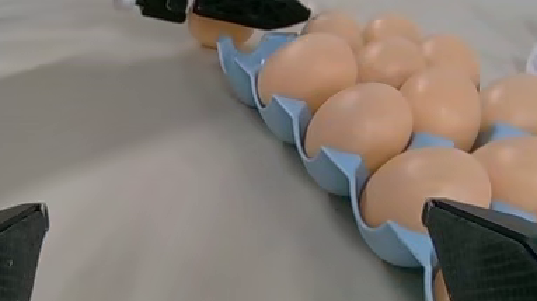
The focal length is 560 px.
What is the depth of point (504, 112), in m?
0.273
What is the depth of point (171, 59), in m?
0.369
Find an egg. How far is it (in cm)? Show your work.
Position in the image: (419, 175)
Edges: (362, 213), (479, 165)
Apparent size = √((479 − 362)² + (213 − 165)²) = 126 px
Actual size ≈ 4.6 cm
Distance from the camera = focal length × actual size ÷ apparent size = 560 × 4.6 ÷ 126 = 20.4 cm
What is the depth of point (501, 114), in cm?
27.4
